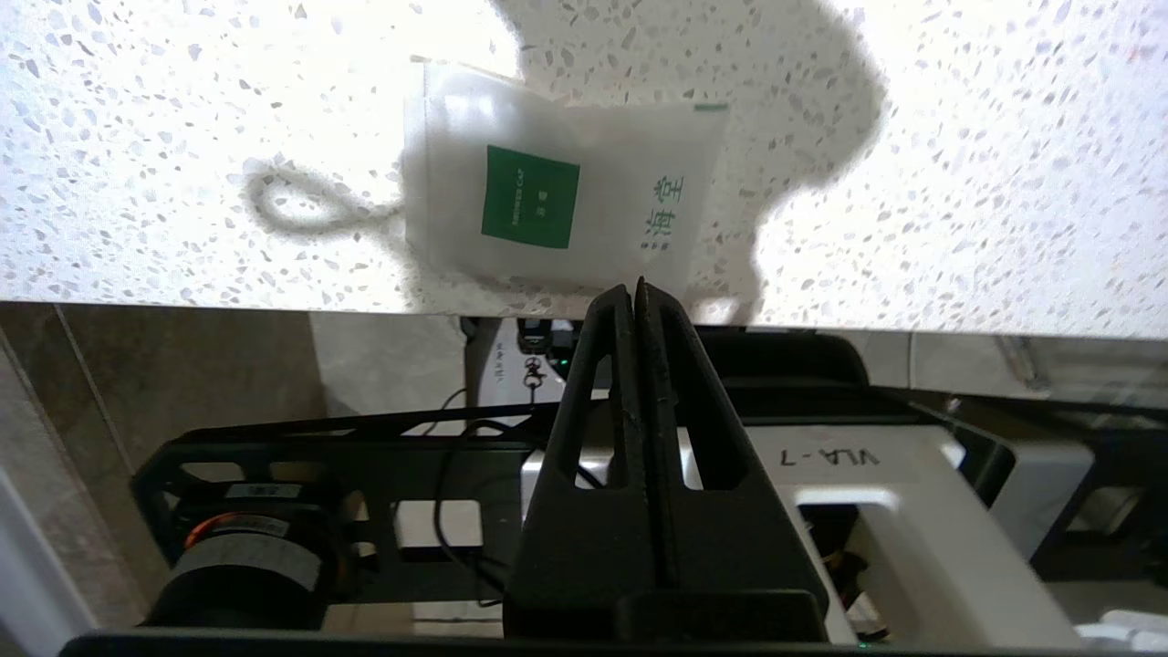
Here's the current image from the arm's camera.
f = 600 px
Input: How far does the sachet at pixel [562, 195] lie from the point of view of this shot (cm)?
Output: 17.8
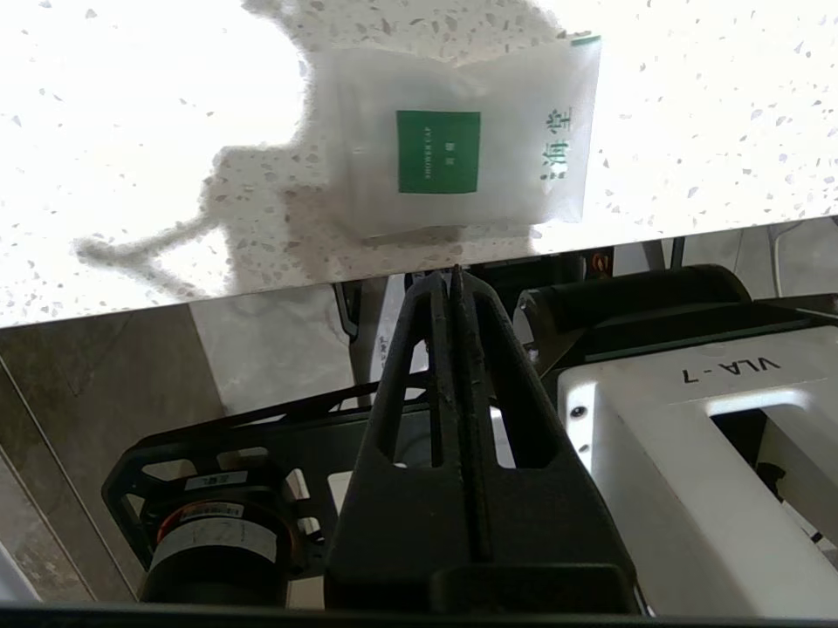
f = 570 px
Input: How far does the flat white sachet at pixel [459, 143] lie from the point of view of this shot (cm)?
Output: 19.3
